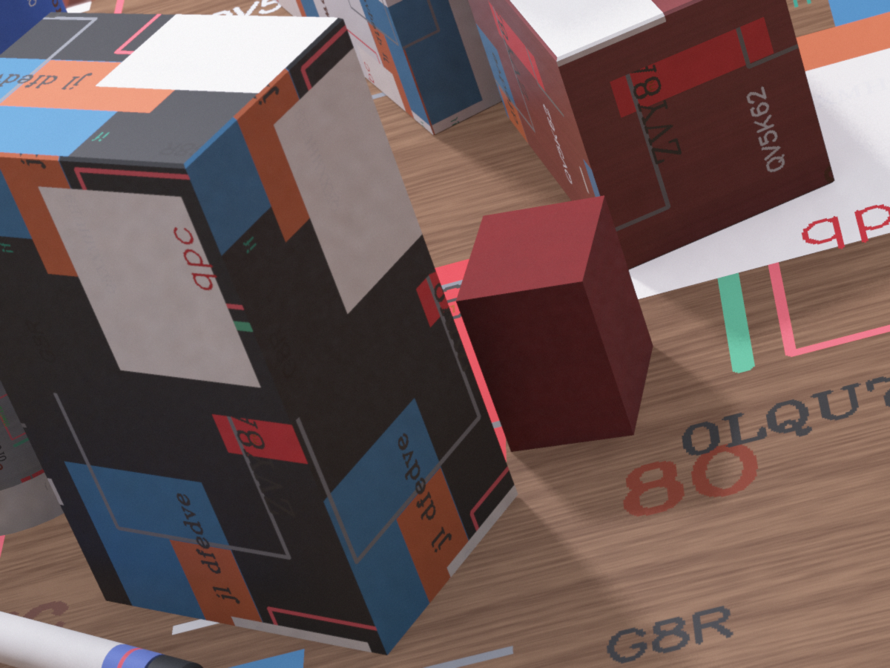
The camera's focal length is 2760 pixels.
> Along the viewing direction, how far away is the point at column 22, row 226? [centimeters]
66.0 cm
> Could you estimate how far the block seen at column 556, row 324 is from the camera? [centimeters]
71.9 cm
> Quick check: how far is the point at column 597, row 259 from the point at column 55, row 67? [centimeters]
15.1 cm
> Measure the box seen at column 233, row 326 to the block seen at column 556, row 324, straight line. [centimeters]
11.1 cm
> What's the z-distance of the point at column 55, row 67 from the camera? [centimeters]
67.9 cm
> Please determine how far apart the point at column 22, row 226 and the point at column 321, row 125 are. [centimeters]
7.6 cm
